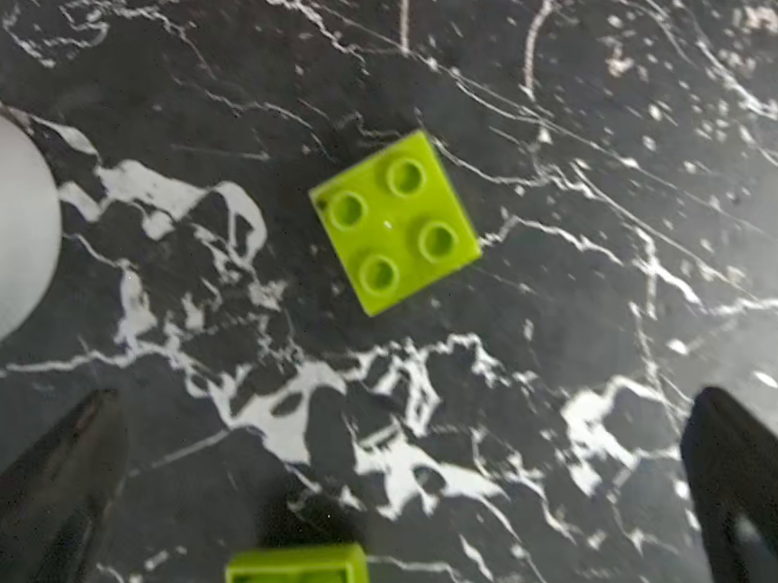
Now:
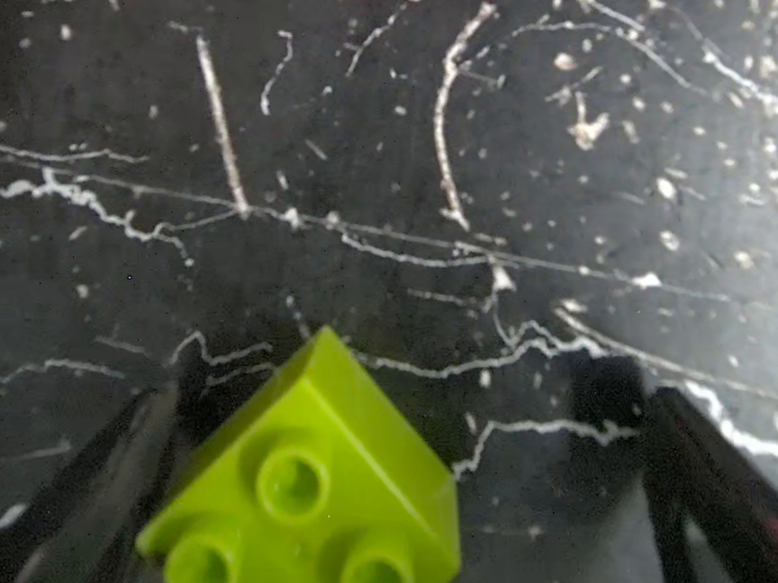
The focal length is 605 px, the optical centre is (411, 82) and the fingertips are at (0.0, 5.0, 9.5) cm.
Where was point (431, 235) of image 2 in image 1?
[510, 98]
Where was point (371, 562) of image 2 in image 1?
[437, 228]
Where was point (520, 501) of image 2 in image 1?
[520, 267]
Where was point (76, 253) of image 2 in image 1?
[302, 47]
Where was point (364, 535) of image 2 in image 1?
[437, 216]
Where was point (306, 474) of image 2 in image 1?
[415, 174]
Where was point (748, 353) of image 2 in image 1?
[678, 222]
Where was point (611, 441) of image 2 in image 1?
[584, 249]
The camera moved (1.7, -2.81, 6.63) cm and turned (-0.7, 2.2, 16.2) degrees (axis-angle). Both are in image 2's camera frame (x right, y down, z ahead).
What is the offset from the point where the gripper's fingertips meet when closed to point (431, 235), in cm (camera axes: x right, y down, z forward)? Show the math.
In image 1: (510, 98)
Lens distortion: small
Without the rotation = (510, 98) rotated by (0.7, -2.2, -16.2) degrees = (486, 66)
Shift in y = 66 - 235 = -169 px
Pixels from centre = 66 - 82 = -16 px
Depth = (focal length * move down - pixels from centre * move ahead) / shift = (605 * (-2.81) - (-16) * 6.63) / (-169) = (-1700.05 - (-106.08)) / (-169) = -1593.97 / (-169) = 9.4 cm
Right of the camera: about 0.3 cm
Down from the camera: about 2.2 cm
From the fingertips = (right, down, depth) - fingertips = (0.3, 2.2, 9.4) - (0.0, 5.0, 9.5) = (0.3, -2.8, -0.1) cm
Is that point where the fingertips would close? no
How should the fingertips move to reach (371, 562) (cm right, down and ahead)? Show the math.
In image 1: (437, 228)
Lens distortion: small
Without the rotation = (437, 228) rotated by (0.7, -2.2, -16.2) degrees = (452, 210)
Shift in y = 210 - 562 = -352 px
Pixels from centre = 210 - 82 = 128 px
Depth = (focal length * move down - pixels from centre * move ahead) / shift = (605 * (-2.81) - 128 * 6.63) / (-352) = (-1700.05 - 848.64) / (-352) = -2548.69 / (-352) = 7.2 cm
Right of the camera: about -0.5 cm
Down from the camera: about 5.4 cm
From the fingertips = (right, down, depth) - fingertips = (-0.5, 5.4, 7.2) - (0.0, 5.0, 9.5) = (-0.5, 0.4, -2.3) cm
Is that point where the fingertips would close? yes
